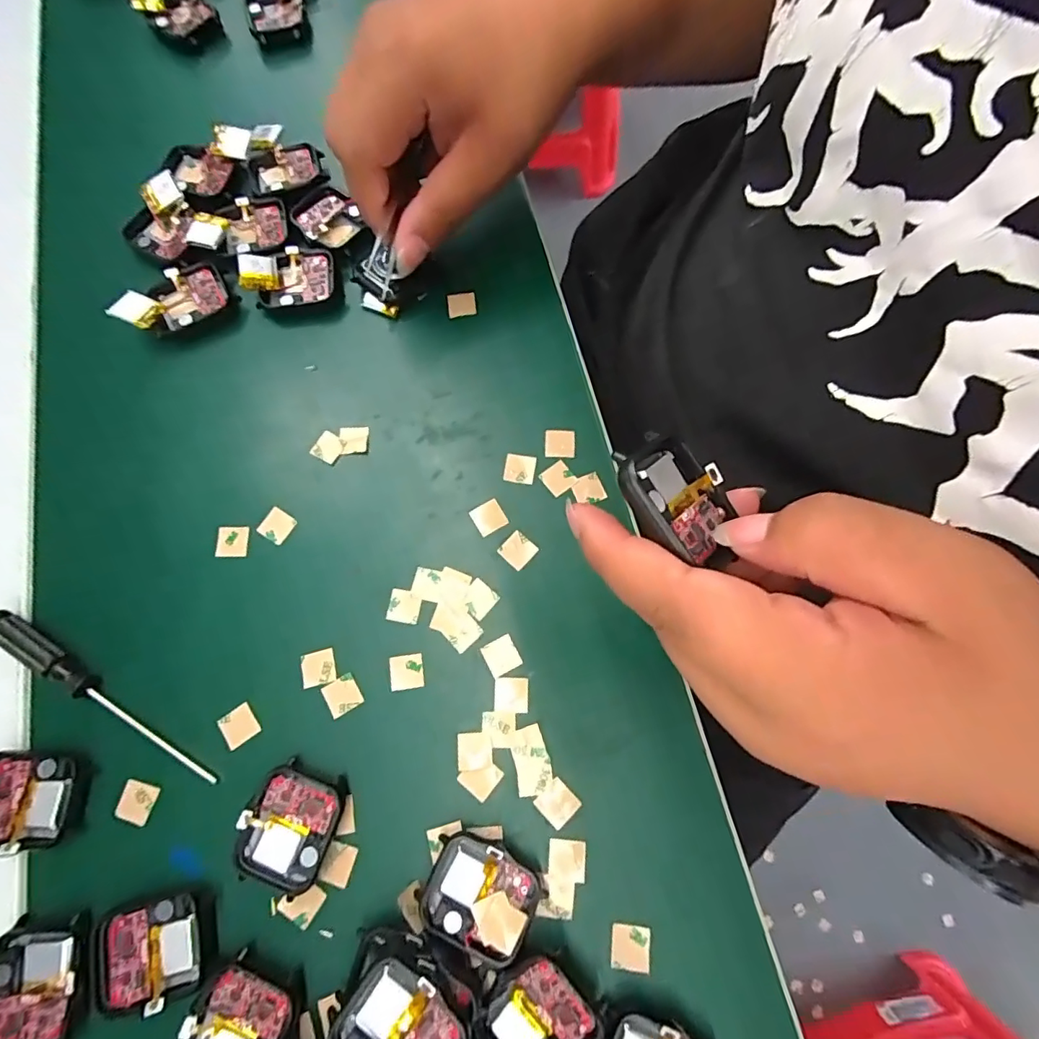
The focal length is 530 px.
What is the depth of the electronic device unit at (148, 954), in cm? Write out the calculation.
Edge pixels: (156, 894), (156, 1014)
True size ≈ 4.8 cm
Size in the image = 1014 − 894 = 120 px
Depth = focal length × true size ÷ size in the image = 530 × 4.8 ÷ 120 = 21.2 cm
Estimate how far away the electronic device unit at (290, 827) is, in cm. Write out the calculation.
Edge pixels: (299, 760), (244, 875)
True size ≈ 5.4 cm
Size in the image = √((299 − 244)² + (875 − 760)²) = 127 px
Depth = focal length × true size ÷ size in the image = 530 × 5.4 ÷ 127 = 22.5 cm
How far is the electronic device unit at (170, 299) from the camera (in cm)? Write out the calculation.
Edge pixels: (113, 319), (216, 270)
True size ≈ 6.4 cm
Size in the image = √((216 − 113)² + (319 − 270)²) = 114 px
Depth = focal length × true size ÷ size in the image = 530 × 6.4 ÷ 114 = 29.8 cm
